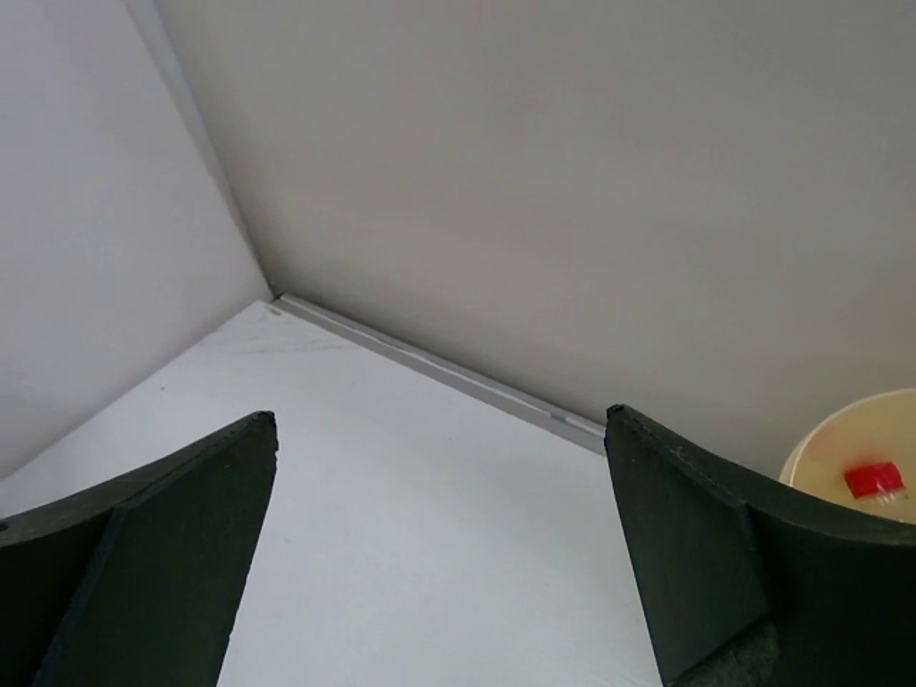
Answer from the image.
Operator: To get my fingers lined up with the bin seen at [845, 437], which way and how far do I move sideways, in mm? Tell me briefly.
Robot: I'd say 245 mm right.
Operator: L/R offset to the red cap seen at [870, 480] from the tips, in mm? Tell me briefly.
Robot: 278 mm right.
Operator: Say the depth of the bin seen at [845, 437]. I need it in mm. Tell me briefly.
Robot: 349 mm, roughly.
